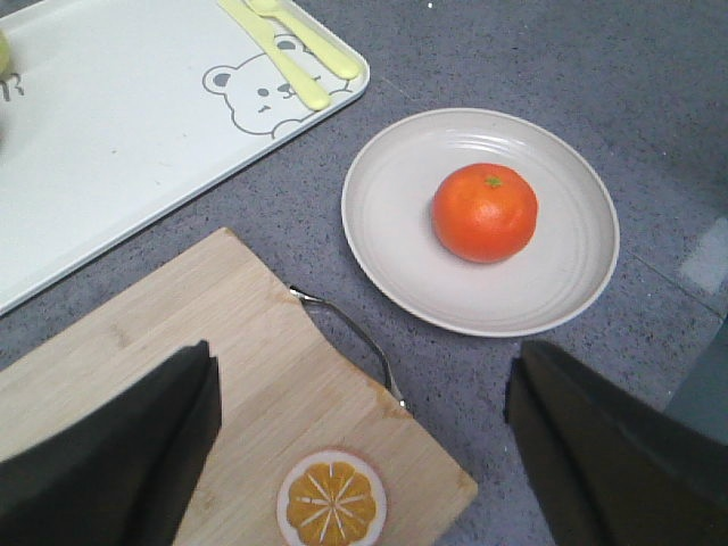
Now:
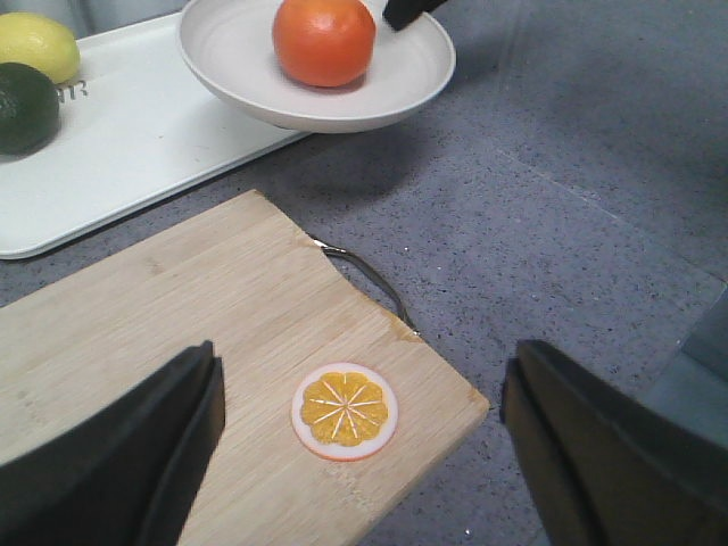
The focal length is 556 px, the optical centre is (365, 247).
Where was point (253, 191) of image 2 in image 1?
[223, 230]
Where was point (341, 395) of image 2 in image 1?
[328, 491]
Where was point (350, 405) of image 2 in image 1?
[338, 503]
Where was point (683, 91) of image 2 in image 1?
[690, 64]
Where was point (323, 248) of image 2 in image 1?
[303, 300]
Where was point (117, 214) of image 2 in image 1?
[75, 265]
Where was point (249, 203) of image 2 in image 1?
[220, 246]
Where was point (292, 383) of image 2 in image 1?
[277, 477]
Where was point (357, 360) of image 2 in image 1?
[343, 444]
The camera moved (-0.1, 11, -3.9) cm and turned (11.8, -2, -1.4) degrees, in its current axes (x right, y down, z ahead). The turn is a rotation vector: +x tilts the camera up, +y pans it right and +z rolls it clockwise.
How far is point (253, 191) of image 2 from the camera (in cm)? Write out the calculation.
Match in image 1: (223, 230)
Lens distortion: small
With the camera's turn undone = (223, 230) rotated by (-11.8, 2, 1.4) degrees = (241, 342)
Parallax in y = 342 − 191 = 151 px
Pixels from centre = 342 − 247 = 95 px
Depth = (focal length × move down − pixels from centre × move ahead) ÷ parallax = (556 × 11 − 95 × (-3.9)) ÷ 151 = (6116 − (-370.5)) ÷ 151 = 6486.5 ÷ 151 = 43.0 cm
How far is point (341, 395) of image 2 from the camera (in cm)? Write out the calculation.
Match in image 1: (328, 491)
Lens distortion: small
With the camera's turn undone = (328, 491) rotated by (-11.8, 2, 1.4) degrees = (336, 642)
Parallax in y = 642 − 395 = 247 px
Pixels from centre = 642 − 247 = 395 px
Depth = (focal length × move down − pixels from centre × move ahead) ÷ parallax = (556 × 11 − 395 × (-3.9)) ÷ 247 = (6116 − (-1540.5)) ÷ 247 = 7656.5 ÷ 247 = 31.0 cm
